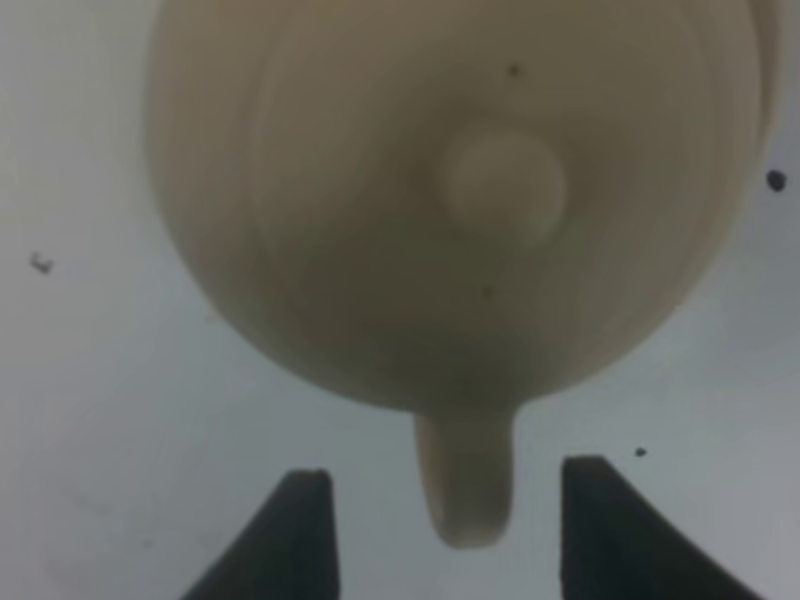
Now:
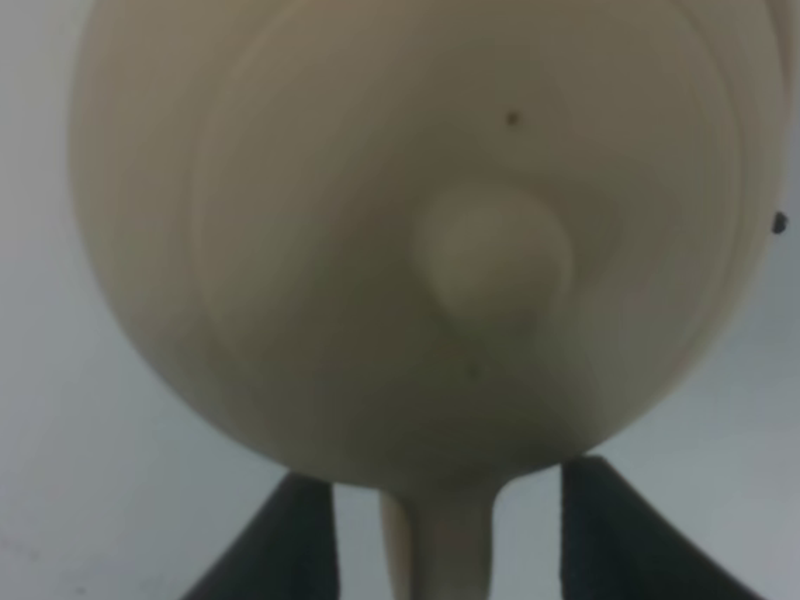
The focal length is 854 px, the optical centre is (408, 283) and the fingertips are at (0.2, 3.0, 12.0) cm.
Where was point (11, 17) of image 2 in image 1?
[84, 21]
